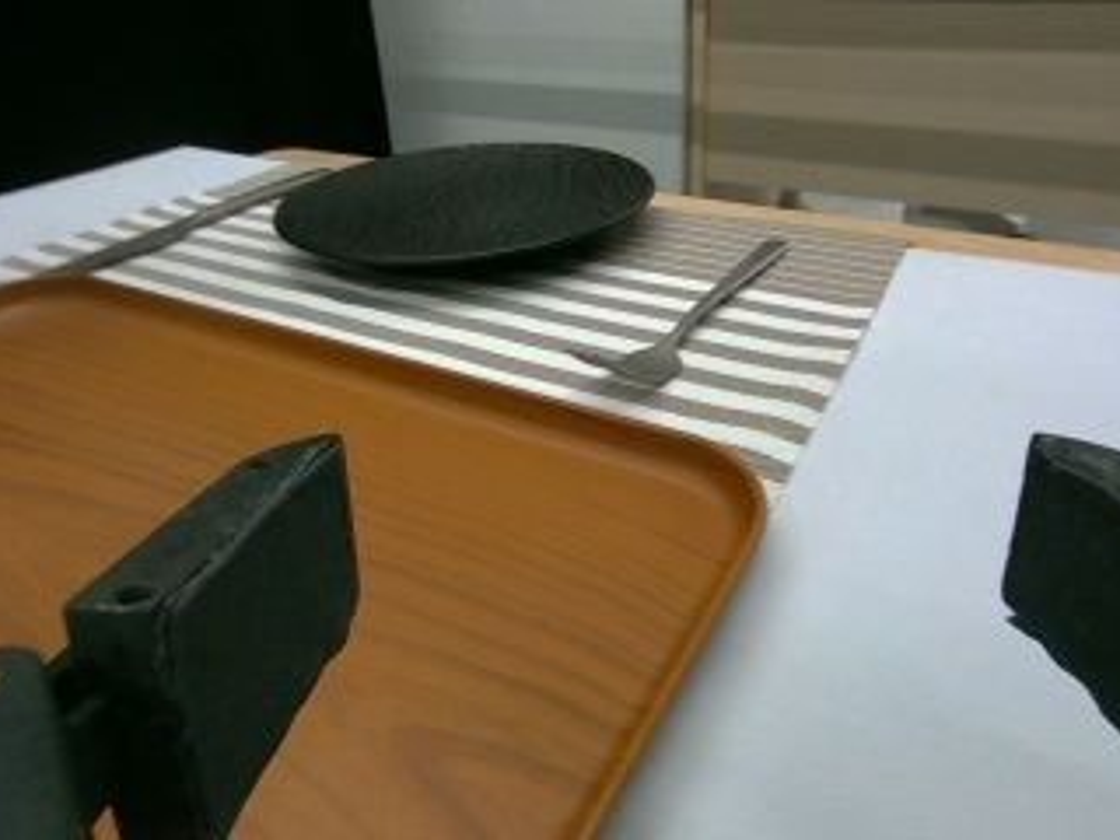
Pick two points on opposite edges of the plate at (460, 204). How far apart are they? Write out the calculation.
Physical span ≈ 20.3 cm
Edges: (274, 226), (654, 184)
Span in the image = √((654 - 274)² + (226 - 184)²) = 382 px
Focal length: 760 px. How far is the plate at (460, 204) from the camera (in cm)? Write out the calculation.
Distance from the camera = focal length × physical span / span in the image = 760 × 20.3 / 382 = 40.4 cm
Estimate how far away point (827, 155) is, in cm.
138.8
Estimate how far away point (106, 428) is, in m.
0.269
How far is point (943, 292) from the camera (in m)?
0.347
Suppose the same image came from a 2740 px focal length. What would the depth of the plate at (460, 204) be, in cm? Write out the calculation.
Distance from the camera = focal length × physical span / span in the image = 2740 × 20.3 / 382 = 145.6 cm
